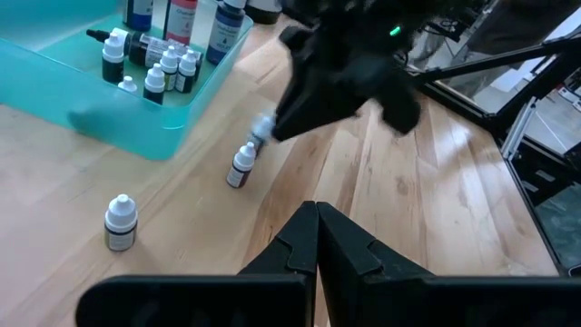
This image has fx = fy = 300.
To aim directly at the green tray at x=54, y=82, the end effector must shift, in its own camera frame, up.
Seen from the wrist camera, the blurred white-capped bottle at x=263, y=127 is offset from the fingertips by 3.8 centimeters left.
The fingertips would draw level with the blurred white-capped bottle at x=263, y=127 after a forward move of 16.9 centimeters.
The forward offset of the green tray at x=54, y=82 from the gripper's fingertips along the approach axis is 13.5 centimeters.
